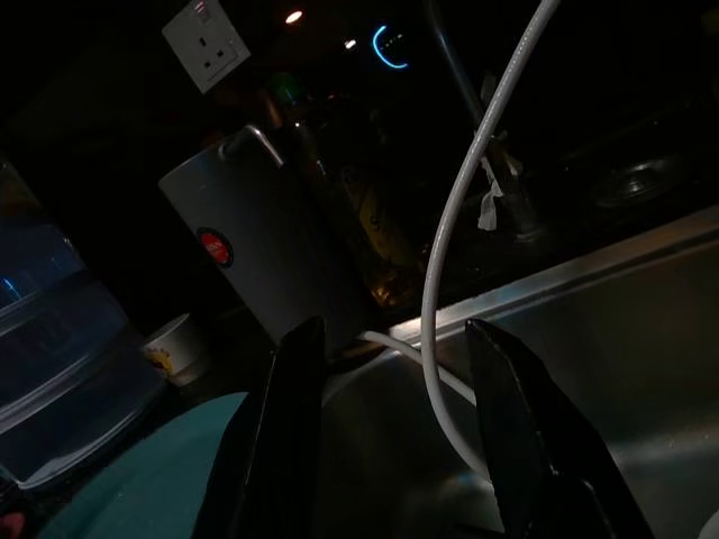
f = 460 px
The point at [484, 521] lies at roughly 0.44 m from the camera.
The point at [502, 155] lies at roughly 0.39 m from the camera.
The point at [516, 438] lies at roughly 0.08 m from the camera.
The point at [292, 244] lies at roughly 0.43 m from the camera.
